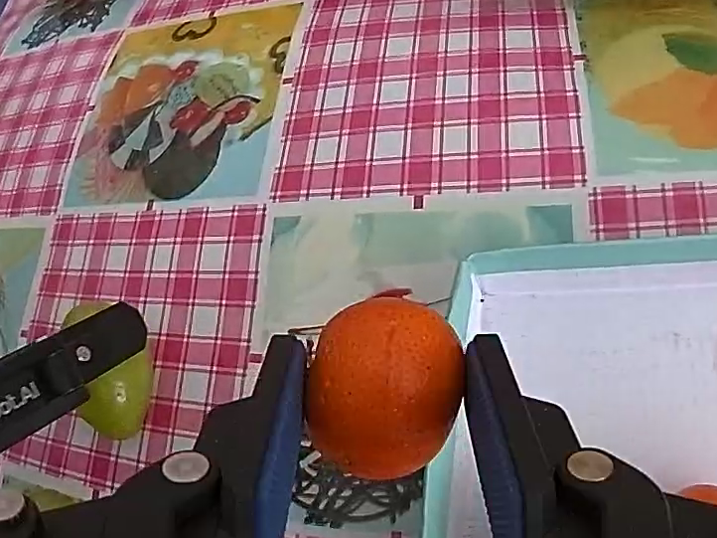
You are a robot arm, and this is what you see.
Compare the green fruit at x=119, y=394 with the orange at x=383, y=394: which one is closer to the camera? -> Closer: the orange
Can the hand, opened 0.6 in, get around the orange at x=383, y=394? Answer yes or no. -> No
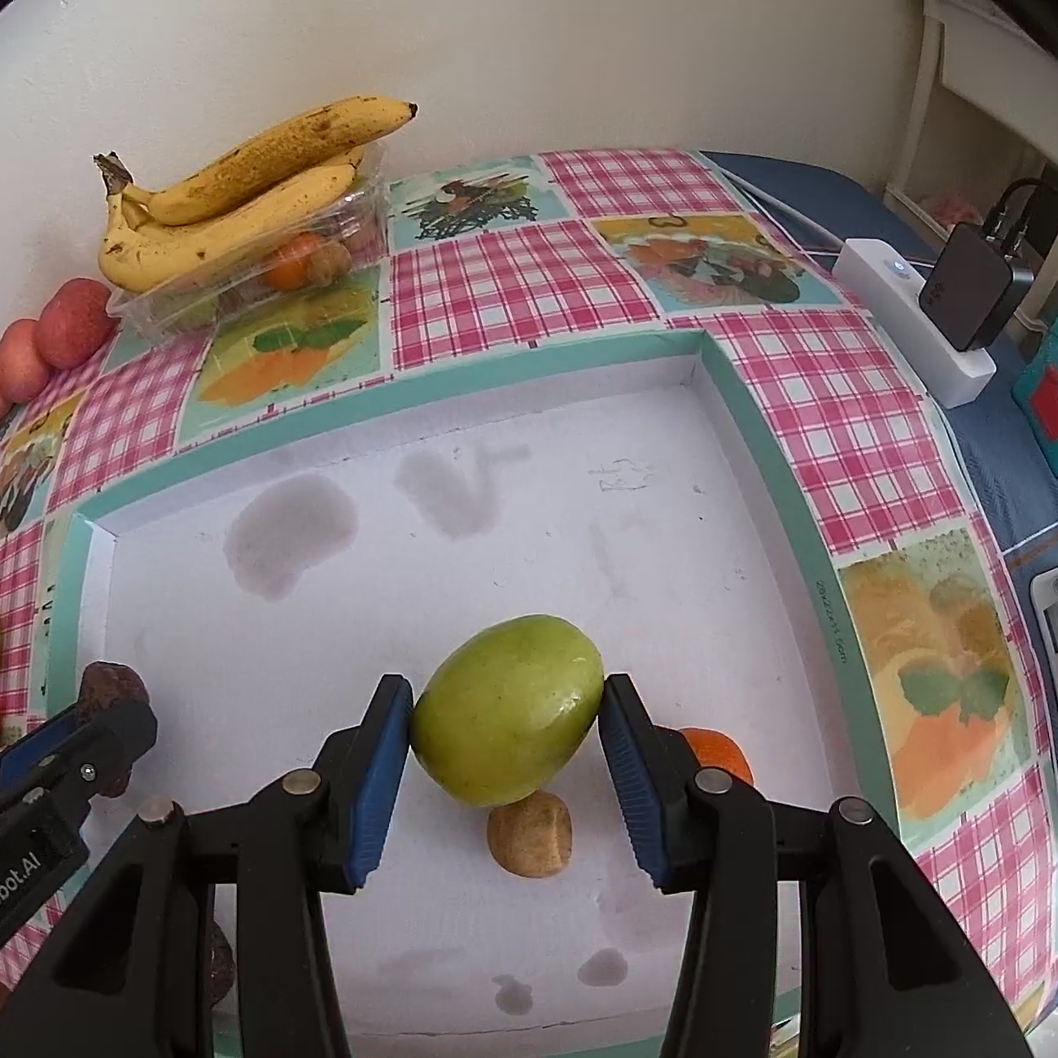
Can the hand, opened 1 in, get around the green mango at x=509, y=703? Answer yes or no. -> No
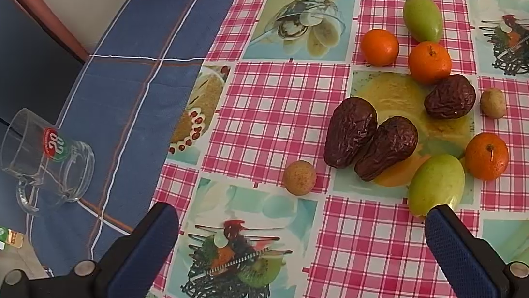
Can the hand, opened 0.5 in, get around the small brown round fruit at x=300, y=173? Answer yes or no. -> No
